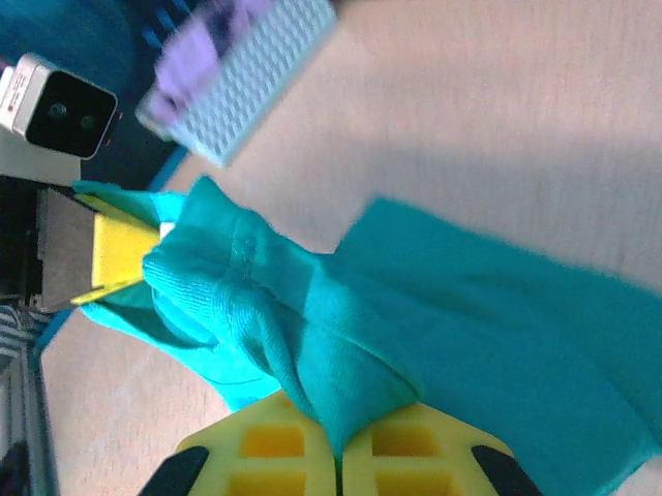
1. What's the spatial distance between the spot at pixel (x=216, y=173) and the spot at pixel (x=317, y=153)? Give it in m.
0.187
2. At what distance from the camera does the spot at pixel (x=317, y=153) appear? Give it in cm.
43.7
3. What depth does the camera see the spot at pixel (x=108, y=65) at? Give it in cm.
61.2
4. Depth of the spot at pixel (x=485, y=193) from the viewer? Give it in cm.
28.9
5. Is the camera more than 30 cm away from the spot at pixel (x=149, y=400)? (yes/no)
yes
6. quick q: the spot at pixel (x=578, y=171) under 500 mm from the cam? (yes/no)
yes
